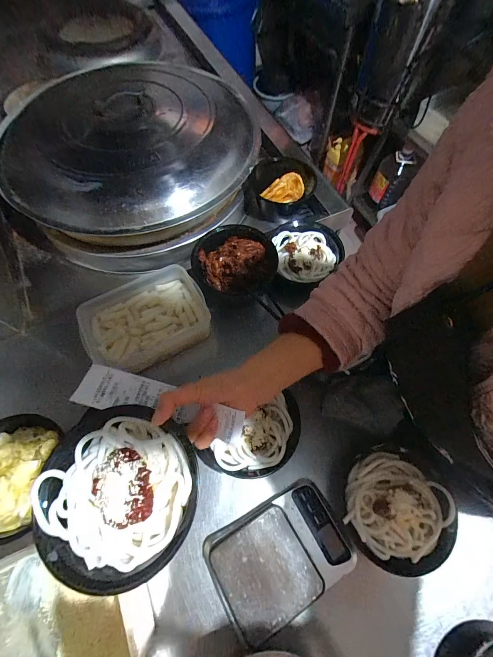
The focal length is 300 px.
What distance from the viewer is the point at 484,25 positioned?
1.147 metres

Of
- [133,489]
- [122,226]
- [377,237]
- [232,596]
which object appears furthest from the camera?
[122,226]

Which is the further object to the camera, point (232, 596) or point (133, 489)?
point (232, 596)

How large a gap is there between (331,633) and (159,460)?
0.401 m

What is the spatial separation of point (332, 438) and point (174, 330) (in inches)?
14.22

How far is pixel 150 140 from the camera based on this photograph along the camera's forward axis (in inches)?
27.23

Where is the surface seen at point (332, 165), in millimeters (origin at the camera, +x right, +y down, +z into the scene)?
(554, -1056, 1948)

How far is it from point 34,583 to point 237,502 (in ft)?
1.522

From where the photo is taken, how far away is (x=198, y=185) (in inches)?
25.59

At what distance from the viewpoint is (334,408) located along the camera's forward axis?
559 mm

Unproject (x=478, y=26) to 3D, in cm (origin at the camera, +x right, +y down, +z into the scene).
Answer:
(88.2, -114.8, 114.7)

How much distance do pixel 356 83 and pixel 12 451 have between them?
7.281 ft

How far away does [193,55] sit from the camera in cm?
134.6

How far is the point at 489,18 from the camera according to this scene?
1.130m

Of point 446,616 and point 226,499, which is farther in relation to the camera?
point 226,499

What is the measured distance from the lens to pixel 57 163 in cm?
64.7

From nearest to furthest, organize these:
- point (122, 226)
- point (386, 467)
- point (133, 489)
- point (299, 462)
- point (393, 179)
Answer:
1. point (133, 489)
2. point (386, 467)
3. point (299, 462)
4. point (122, 226)
5. point (393, 179)

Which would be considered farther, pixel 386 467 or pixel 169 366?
pixel 169 366

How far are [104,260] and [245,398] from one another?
567 millimetres

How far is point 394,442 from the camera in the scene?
52.5 cm

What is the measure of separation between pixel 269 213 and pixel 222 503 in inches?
29.38

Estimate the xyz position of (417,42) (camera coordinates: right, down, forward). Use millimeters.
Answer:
(705, -1182, 1246)

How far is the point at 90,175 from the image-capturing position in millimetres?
630
